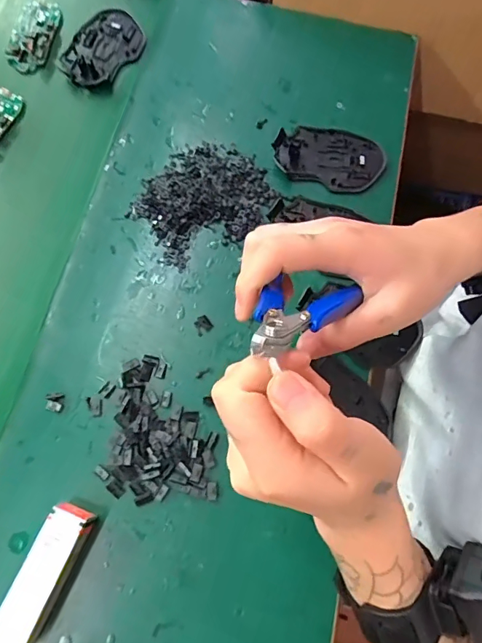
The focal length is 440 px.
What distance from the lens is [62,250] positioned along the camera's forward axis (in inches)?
18.32

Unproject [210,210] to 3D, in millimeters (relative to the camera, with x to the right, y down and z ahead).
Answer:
(-30, -110, 435)

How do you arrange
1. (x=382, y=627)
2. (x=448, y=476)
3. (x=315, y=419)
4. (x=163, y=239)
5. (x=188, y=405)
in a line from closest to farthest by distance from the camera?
(x=315, y=419)
(x=382, y=627)
(x=448, y=476)
(x=188, y=405)
(x=163, y=239)

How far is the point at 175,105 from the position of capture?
48.1 centimetres

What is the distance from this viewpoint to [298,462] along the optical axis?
0.18 metres

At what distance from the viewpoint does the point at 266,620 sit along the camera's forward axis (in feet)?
1.12

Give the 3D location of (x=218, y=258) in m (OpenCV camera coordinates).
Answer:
(-0.021, -0.061, 0.429)

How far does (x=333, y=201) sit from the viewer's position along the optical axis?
0.45 metres

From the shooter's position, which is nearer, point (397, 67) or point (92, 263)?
point (92, 263)

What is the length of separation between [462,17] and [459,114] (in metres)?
0.14

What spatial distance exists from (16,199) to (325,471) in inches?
17.09

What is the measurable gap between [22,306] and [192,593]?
12.05 inches

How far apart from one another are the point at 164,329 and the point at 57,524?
174mm

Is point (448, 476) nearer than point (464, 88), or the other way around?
point (448, 476)

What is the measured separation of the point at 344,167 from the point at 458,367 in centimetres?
24.4

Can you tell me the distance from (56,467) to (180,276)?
19.6 cm

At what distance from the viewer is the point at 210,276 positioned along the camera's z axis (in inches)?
16.69

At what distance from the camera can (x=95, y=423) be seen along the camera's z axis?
38.1 cm

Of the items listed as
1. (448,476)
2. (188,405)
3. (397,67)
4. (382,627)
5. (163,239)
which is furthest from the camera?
(397,67)

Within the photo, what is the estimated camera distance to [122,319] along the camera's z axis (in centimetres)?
41.0

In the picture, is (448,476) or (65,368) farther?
(65,368)

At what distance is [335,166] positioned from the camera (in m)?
0.46

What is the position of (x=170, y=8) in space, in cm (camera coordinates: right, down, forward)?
(-8.3, -37.1, 52.3)
